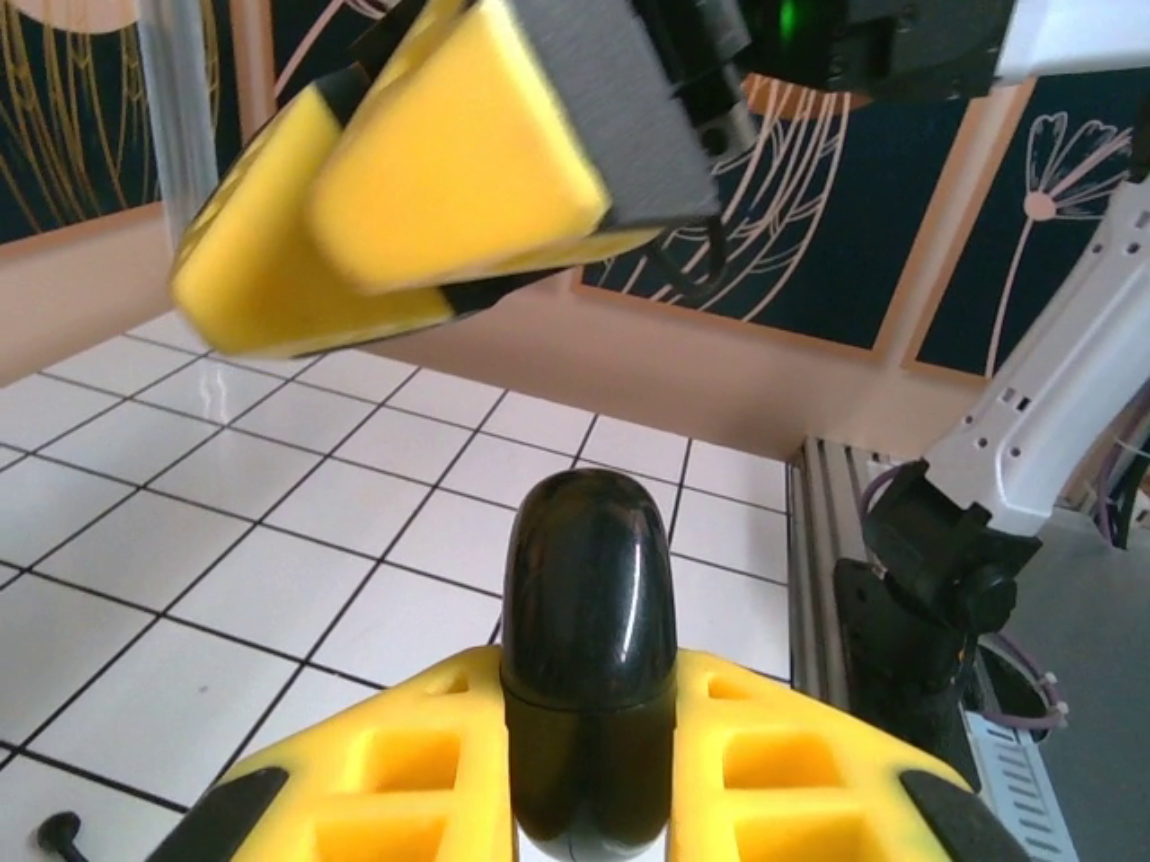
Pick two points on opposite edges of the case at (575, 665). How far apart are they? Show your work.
Actual size ≈ 1.9 cm
Edge pixels: (502, 665), (676, 665)
Apparent size = 676 - 502 = 174 px
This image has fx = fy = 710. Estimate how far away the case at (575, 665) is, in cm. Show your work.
Depth = focal length · actual size / apparent size = 710 · 1.9 / 174 = 7.8 cm
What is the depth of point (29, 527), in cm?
49.0
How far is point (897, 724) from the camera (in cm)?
44.4
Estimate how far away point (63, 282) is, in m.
0.678
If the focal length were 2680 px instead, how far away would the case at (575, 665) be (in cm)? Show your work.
Depth = focal length · actual size / apparent size = 2680 · 1.9 / 174 = 29.3 cm
